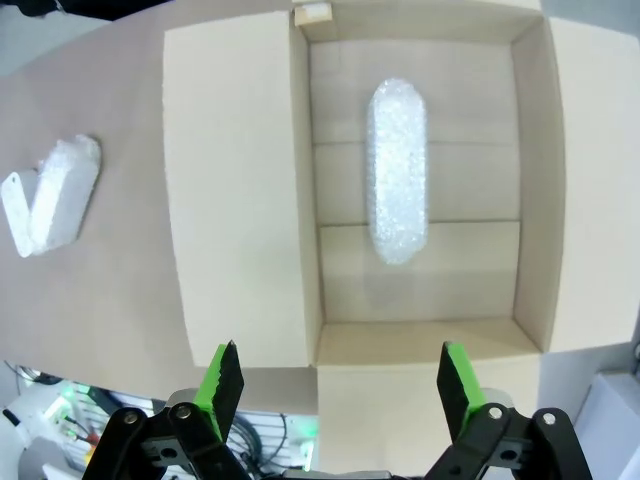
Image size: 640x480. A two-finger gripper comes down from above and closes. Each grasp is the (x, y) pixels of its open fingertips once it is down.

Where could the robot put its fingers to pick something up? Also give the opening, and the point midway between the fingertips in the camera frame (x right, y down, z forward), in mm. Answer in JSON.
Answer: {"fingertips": [[356, 170], [432, 170]], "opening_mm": 77, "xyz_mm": [74, -80, 354]}

